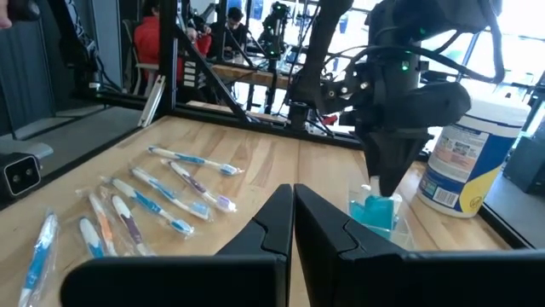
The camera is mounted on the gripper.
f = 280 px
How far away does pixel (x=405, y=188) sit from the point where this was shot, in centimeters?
56.6
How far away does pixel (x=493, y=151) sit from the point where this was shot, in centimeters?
43.9
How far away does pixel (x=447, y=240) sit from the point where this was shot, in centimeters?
42.7
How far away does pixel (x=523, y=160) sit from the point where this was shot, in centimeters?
279.2
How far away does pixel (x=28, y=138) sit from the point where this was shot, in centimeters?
207.6
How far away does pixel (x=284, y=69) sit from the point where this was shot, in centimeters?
176.9
